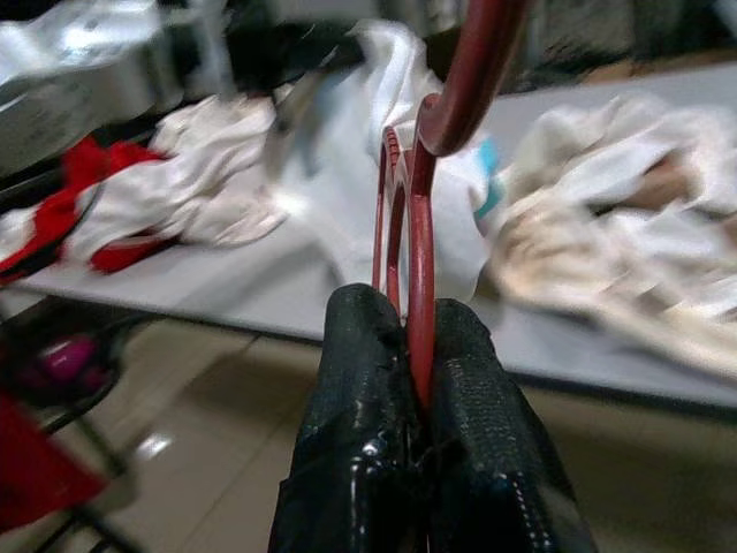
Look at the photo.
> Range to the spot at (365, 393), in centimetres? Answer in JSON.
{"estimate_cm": 6.0}
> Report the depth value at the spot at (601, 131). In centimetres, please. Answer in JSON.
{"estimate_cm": 38.8}
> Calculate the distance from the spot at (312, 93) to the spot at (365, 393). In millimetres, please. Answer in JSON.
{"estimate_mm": 278}
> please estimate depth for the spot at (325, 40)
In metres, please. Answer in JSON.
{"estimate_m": 0.285}
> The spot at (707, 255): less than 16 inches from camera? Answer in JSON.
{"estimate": true}
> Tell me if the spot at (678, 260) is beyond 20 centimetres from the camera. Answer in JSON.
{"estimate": true}
